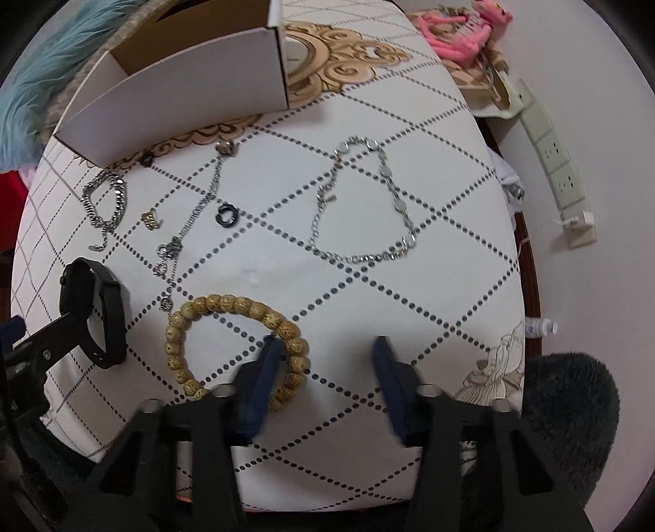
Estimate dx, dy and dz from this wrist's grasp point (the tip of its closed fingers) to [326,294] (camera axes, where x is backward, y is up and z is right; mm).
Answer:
(-3, 28, -1)

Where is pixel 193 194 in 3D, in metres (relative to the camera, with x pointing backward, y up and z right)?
(-0.141, 0.054, -0.086)

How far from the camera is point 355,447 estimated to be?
12.0cm

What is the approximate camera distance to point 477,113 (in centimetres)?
45.5

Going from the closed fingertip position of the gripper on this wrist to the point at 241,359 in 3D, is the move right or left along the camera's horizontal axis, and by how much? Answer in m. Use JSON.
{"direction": "left", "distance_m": 0.047}

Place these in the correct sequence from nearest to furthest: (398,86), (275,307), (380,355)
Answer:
(380,355), (275,307), (398,86)

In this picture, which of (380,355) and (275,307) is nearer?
(380,355)

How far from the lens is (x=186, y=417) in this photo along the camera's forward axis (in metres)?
0.066

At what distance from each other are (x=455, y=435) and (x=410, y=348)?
0.075 metres

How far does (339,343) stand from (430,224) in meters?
0.086

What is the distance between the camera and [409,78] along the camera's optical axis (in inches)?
6.14

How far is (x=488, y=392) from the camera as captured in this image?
0.123 meters

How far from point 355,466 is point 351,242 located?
132mm

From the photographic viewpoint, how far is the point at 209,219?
0.454 feet

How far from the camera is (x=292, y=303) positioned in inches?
5.19

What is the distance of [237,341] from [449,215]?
0.473ft

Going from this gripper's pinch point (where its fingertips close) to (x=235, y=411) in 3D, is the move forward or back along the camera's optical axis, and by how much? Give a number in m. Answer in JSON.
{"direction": "back", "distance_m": 0.057}

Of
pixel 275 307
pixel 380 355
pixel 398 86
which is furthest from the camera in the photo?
pixel 398 86

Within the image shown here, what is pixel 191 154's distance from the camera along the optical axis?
5.73 inches

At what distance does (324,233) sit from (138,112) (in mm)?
158

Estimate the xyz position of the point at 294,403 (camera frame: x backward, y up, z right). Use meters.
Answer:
(-0.124, -0.067, -0.016)

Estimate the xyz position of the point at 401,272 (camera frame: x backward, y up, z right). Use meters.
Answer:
(-0.134, 0.003, 0.042)

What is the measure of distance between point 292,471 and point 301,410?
0.044 meters

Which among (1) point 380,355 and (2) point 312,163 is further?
(2) point 312,163

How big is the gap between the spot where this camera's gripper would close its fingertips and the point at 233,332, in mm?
51

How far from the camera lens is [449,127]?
0.487ft
